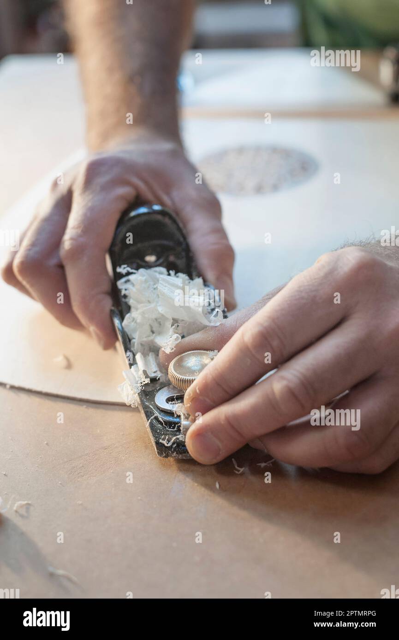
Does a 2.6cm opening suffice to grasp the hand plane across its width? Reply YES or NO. NO
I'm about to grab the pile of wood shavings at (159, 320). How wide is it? I'd say 5.1cm.
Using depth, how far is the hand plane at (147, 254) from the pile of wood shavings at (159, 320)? That's roughly 4.8cm.
